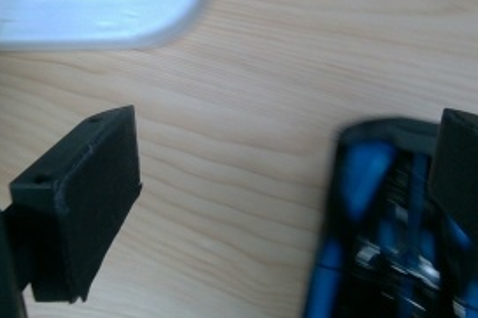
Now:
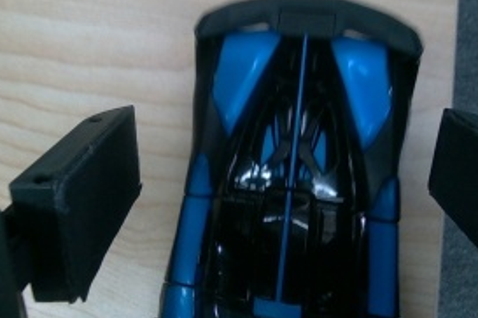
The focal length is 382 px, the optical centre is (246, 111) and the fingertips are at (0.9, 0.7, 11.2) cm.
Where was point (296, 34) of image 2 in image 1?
[409, 149]
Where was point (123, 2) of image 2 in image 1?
[255, 91]
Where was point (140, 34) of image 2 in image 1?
[268, 120]
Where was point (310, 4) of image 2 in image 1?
[422, 127]
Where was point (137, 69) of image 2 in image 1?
[264, 149]
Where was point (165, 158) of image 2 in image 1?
[287, 227]
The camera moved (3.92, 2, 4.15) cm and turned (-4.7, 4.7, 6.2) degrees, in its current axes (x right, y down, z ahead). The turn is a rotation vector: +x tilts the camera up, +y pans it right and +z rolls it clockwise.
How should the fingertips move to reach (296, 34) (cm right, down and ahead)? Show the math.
Match in image 1: (409, 149)
Lens distortion: small
Without the rotation = (409, 149) rotated by (4.7, -4.7, -6.2) degrees = (374, 101)
Disparity in x = 374 - 296 = 78 px
Pixels from centre = 374 - 246 = 128 px
Depth = (focal length * move right - pixels from centre * move ahead) / disparity = (382 * 3.92 - 128 * 4.15) / 78 = (1497.44 - 531.2) / 78 = 966.24 / 78 = 12.4 cm
Right of the camera = (x - centre x) * depth / focal length = (296 - 246) * 12.4 / 382 = 1.6 cm
Down from the camera = (y - centre y) * depth / focal length = (34 - 111) * 12.4 / 382 = -2.5 cm
Offset = (right, down, depth) - fingertips = (1.6, -2.5, 12.4) - (0.9, 0.7, 11.2) = (0.7, -3.2, 1.2) cm
Would the fingertips close on that exact spot? no
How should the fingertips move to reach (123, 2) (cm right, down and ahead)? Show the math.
Match in image 1: (255, 91)
Lens distortion: small
Without the rotation = (255, 91) rotated by (4.7, -4.7, -6.2) degrees = (220, 60)
Disparity in x = 220 - 123 = 97 px
Pixels from centre = 220 - 246 = -26 px
Depth = (focal length * move right - pixels from centre * move ahead) / disparity = (382 * 3.92 - (-26) * 4.15) / 97 = (1497.44 - (-107.9)) / 97 = 1605.34 / 97 = 16.5 cm
Right of the camera = (x - centre x) * depth / focal length = (123 - 246) * 16.5 / 382 = -5.3 cm
Down from the camera = (y - centre y) * depth / focal length = (2 - 111) * 16.5 / 382 = -4.7 cm
Offset = (right, down, depth) - fingertips = (-5.3, -4.7, 16.5) - (0.9, 0.7, 11.2) = (-6.2, -5.4, 5.3) cm
Would the fingertips close on that exact spot? no
